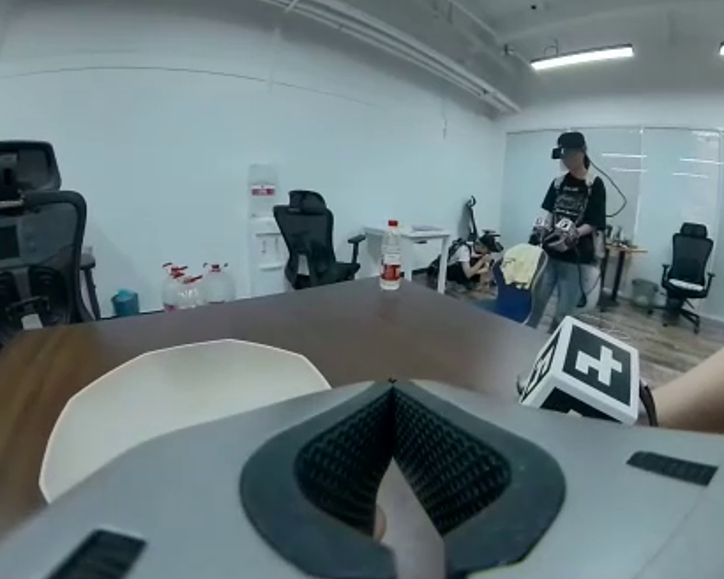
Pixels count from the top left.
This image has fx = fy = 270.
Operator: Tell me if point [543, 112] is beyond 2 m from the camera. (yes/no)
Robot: Yes.
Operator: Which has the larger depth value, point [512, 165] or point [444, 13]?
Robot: Point [512, 165].
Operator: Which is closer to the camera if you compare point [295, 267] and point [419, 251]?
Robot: Point [295, 267].
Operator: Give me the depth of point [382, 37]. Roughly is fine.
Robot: 2.1 m.
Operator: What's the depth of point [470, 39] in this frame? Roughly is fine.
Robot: 2.7 m.
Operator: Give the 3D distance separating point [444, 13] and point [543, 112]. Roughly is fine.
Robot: 2.5 m.
